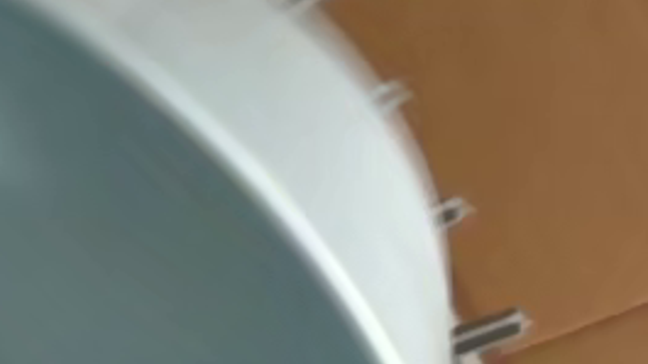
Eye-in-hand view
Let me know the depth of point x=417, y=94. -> roughly 18.1 in
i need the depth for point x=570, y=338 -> roughly 18.0 in
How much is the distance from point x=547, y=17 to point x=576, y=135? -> roughly 2.6 in
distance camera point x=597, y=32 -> roughly 15.8 in
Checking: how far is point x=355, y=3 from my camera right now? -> roughly 18.3 in
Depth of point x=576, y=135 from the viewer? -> roughly 16.6 in
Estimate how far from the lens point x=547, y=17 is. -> roughly 16.2 in
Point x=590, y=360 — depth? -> roughly 17.9 in
